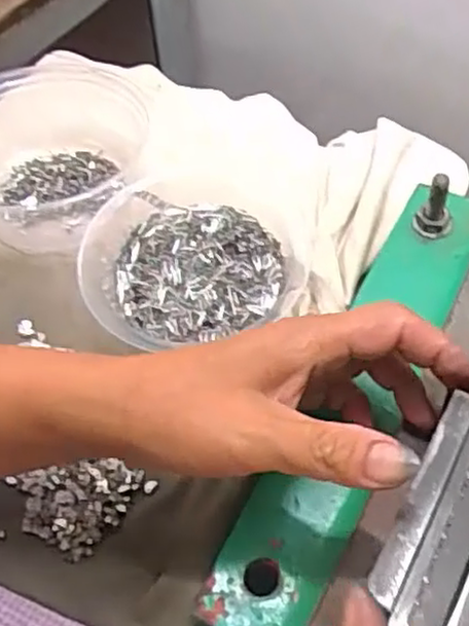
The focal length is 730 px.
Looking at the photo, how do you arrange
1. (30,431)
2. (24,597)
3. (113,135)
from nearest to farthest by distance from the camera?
(30,431) → (24,597) → (113,135)

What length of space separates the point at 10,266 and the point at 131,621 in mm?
224

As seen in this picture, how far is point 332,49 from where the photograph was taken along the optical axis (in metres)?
0.78

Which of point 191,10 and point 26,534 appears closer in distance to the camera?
point 26,534

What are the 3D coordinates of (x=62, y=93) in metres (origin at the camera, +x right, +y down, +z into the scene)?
(-0.117, -0.151, 0.500)

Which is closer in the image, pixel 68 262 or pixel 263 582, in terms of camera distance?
pixel 263 582

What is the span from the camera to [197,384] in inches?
10.13

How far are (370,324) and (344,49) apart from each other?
582 millimetres

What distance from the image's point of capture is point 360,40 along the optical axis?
0.75m

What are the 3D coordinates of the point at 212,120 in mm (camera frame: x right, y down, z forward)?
(-17, -147, 551)

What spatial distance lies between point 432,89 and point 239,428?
2.087ft

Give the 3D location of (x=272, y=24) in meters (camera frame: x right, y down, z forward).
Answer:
(0.041, -0.314, 0.778)

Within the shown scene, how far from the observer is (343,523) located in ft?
0.99

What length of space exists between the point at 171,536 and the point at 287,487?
0.06 metres

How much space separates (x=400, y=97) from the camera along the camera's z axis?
2.604ft

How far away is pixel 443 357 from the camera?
0.28 metres

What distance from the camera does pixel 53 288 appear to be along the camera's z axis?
0.44 metres

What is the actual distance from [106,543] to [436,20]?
0.59 meters

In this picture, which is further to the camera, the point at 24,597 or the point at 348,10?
the point at 348,10

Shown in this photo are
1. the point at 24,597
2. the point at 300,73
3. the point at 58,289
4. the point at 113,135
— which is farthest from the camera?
the point at 300,73

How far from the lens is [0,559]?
0.35 m

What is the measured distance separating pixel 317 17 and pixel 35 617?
637 mm

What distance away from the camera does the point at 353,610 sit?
0.740 ft
